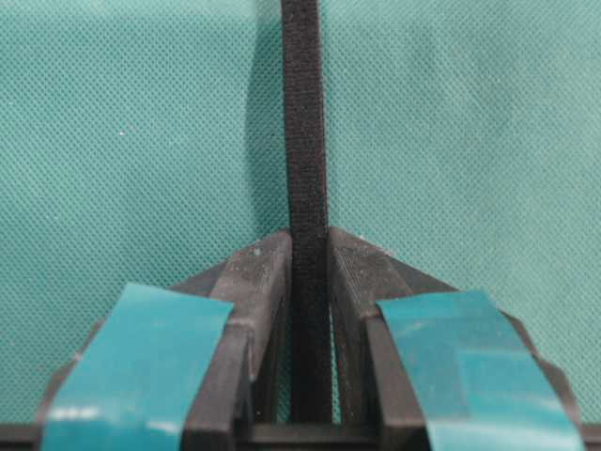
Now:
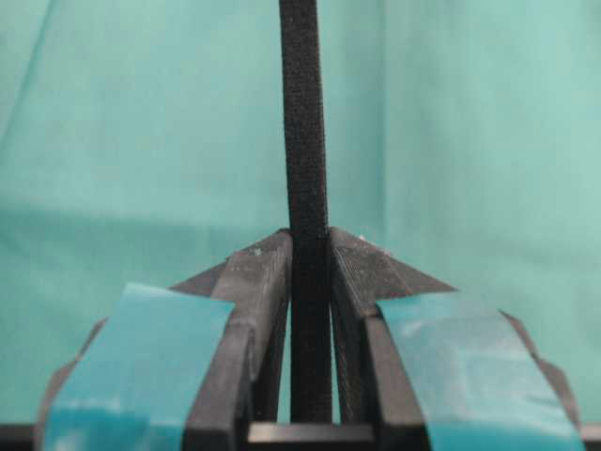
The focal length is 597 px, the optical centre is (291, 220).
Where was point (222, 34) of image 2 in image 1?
out of view
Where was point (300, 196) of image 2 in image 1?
moved
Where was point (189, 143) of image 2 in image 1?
out of view
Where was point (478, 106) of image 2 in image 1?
out of view
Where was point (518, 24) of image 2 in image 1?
out of view
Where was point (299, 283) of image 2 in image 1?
moved
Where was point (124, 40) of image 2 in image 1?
out of view
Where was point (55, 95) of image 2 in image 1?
out of view
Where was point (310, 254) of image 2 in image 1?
moved
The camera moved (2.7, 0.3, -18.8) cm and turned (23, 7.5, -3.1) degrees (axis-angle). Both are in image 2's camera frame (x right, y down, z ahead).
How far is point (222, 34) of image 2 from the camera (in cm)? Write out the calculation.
Match in image 1: out of view, so can't triangulate
Depth ≈ 44.8 cm
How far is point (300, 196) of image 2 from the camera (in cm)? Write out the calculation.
Match in image 1: it moved, so can't triangulate
Depth ≈ 15.0 cm
